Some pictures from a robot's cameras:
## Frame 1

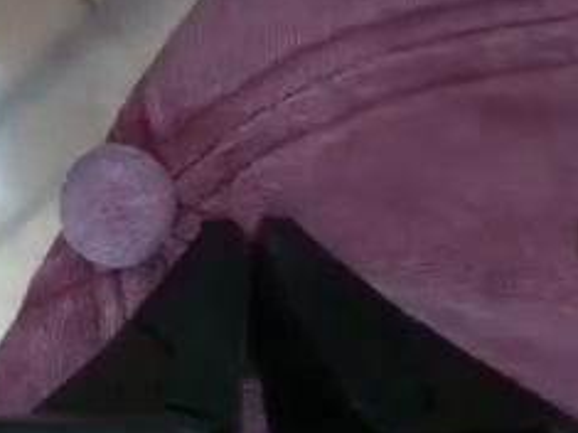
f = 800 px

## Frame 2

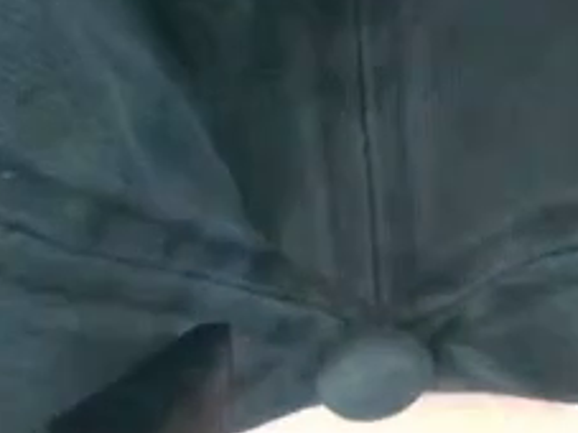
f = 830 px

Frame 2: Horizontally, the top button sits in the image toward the right.
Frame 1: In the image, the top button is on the left.
